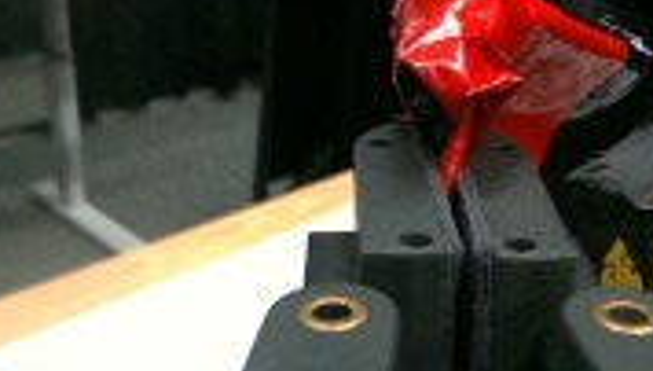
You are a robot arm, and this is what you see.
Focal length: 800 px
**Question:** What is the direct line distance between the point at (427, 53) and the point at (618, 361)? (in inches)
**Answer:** about 2 inches

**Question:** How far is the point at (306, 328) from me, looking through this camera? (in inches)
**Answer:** about 3 inches

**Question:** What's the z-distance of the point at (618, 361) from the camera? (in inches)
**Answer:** about 3 inches

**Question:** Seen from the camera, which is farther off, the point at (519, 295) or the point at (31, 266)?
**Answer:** the point at (31, 266)

